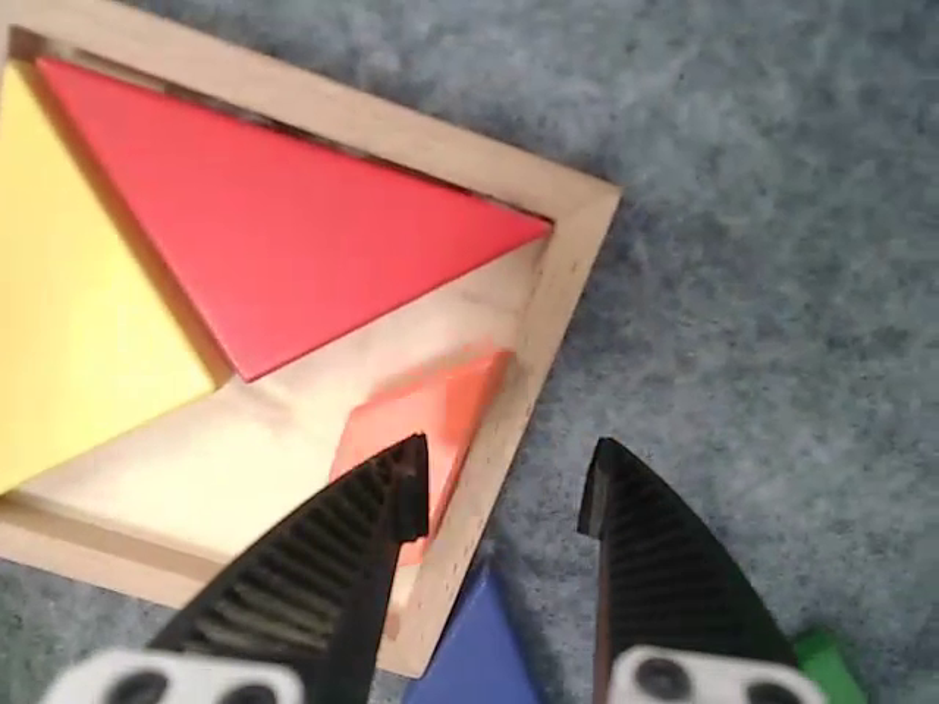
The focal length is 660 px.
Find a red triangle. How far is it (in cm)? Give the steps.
Location: (280, 250)
Opposite edges: (226, 357), (296, 138)
Size in pixels = √((296 − 226)² + (357 − 138)²) = 230 px
True size ≈ 4.5 cm
Depth = focal length × true size / size in pixels = 660 × 4.5 / 230 = 12.9 cm
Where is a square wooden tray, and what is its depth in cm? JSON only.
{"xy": [565, 280], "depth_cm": 12.6}
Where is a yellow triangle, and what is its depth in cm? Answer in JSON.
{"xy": [74, 338], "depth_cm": 13.2}
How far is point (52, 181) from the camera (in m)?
0.12
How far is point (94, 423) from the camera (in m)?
0.14
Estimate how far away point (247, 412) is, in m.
0.15
